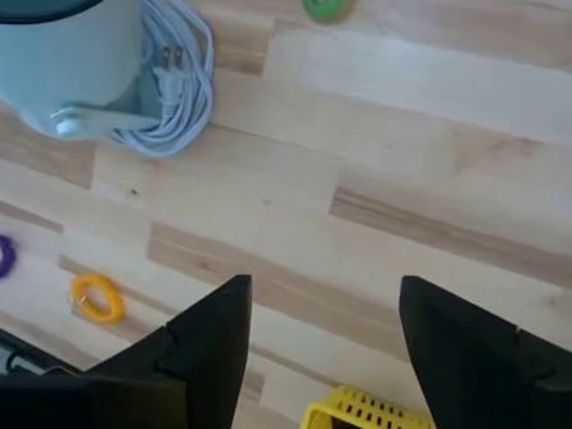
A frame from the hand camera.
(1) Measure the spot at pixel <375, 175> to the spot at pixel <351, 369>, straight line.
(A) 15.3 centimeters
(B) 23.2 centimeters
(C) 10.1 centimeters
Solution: A
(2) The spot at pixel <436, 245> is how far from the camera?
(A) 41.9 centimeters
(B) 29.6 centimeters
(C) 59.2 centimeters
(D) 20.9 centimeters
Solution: B
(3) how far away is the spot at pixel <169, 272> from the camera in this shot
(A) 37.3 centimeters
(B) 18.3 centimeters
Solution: A
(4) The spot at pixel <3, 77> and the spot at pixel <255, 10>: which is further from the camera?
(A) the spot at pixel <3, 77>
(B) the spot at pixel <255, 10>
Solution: B
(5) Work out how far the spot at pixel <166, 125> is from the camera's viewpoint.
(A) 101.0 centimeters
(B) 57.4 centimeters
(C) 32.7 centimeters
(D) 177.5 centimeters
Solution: C
